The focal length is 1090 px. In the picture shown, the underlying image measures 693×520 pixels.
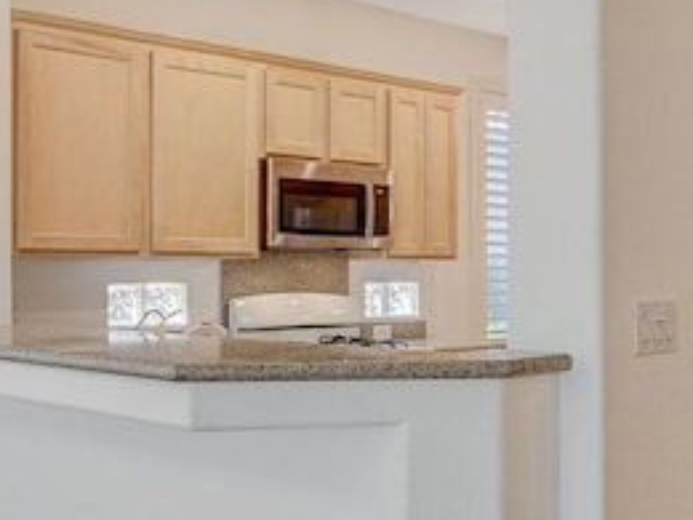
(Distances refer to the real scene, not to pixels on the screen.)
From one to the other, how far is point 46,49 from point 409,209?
2.06 metres

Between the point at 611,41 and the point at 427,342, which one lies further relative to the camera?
the point at 427,342

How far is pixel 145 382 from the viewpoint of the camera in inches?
88.5

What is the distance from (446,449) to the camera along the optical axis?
2.14m

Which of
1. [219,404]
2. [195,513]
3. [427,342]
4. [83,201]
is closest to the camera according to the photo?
[219,404]

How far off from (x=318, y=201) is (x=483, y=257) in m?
1.43

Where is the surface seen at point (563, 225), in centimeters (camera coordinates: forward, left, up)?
(222, -45, 7)

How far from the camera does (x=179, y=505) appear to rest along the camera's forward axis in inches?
110

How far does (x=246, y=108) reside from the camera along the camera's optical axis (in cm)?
504

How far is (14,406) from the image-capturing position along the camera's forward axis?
3531 millimetres

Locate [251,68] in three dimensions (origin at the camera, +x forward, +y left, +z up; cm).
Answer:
(508, 42, 87)

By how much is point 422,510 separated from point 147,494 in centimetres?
100

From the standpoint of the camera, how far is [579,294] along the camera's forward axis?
86.4 inches

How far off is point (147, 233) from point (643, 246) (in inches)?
111

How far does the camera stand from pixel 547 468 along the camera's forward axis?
2.21m

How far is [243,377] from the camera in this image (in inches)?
82.4

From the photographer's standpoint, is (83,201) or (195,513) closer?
(195,513)

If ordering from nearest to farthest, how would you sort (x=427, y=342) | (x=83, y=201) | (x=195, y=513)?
(x=195, y=513)
(x=83, y=201)
(x=427, y=342)

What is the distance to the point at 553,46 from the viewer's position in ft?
7.40

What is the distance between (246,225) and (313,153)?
54 centimetres

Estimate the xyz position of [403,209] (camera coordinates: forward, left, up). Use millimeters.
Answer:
(5717, -306, 264)

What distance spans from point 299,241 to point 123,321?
854 mm

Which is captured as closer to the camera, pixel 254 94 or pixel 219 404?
pixel 219 404
